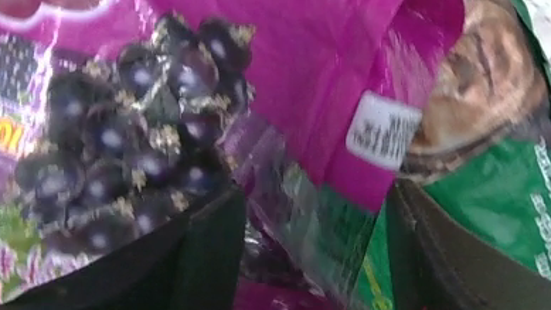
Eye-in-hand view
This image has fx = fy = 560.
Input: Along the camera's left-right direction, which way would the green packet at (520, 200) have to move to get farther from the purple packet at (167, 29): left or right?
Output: Right
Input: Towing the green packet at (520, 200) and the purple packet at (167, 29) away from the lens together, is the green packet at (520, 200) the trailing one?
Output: No
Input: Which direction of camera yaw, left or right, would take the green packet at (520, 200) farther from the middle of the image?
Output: Left
